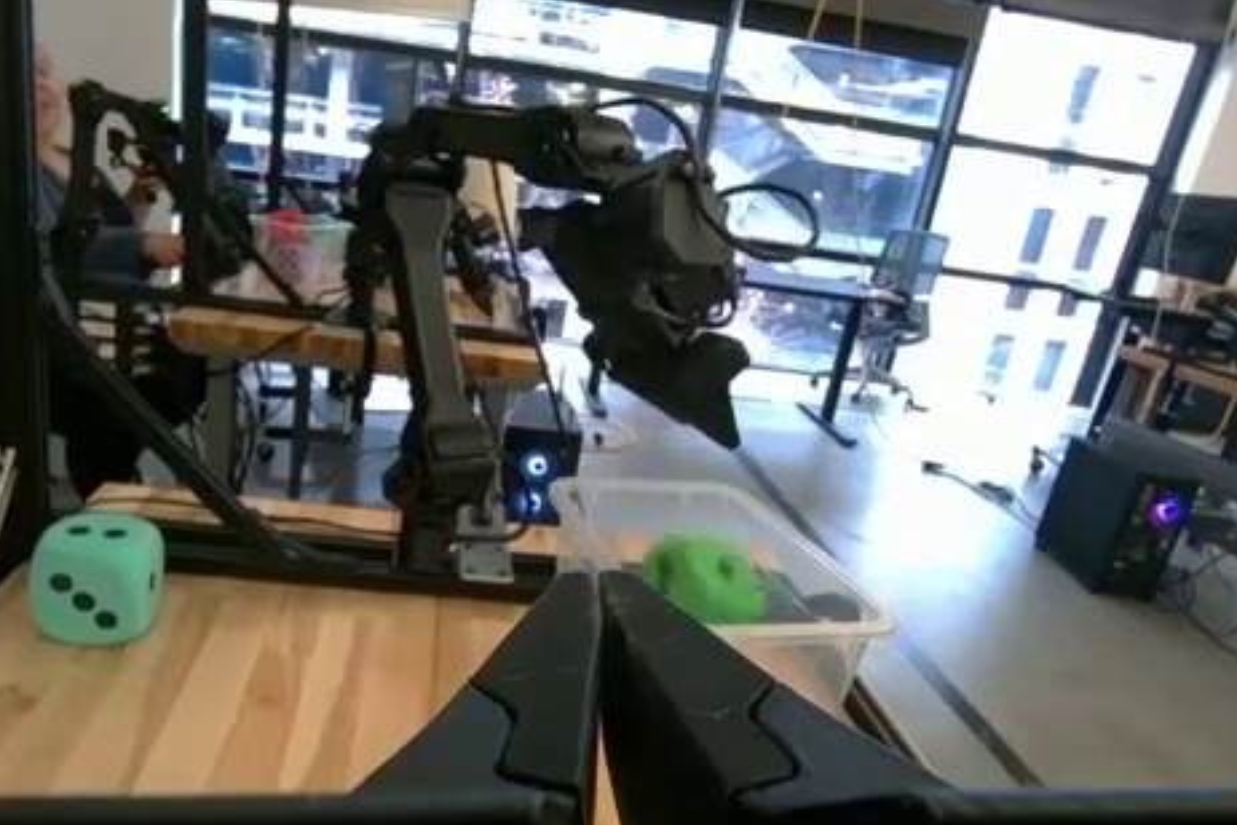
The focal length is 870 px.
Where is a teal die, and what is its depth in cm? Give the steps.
Pixel: (97, 569)
Edges: (96, 515), (96, 644)
Apparent size = 644 - 515 = 129 px
True size: about 10.0 cm
Distance = focal length * true size / apparent size = 870 * 10.0 / 129 = 67.4 cm
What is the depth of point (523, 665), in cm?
7.8
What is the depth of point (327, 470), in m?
2.96
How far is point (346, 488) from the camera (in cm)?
282.8
